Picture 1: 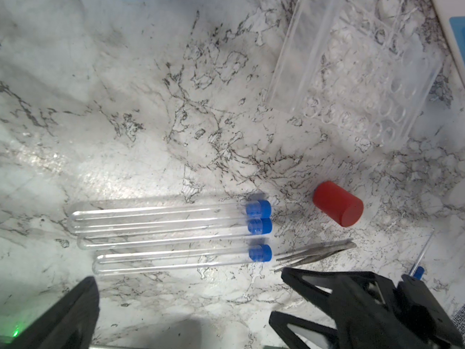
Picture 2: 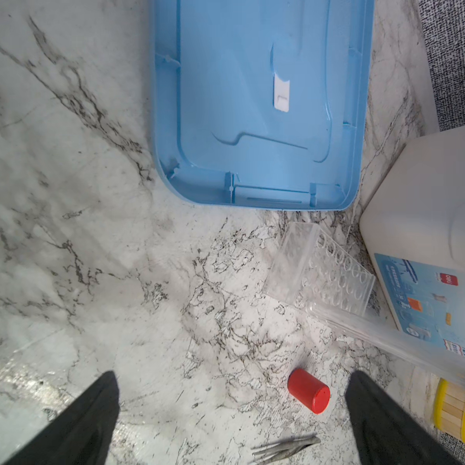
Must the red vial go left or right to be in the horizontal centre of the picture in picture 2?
left
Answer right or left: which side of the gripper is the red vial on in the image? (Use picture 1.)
right
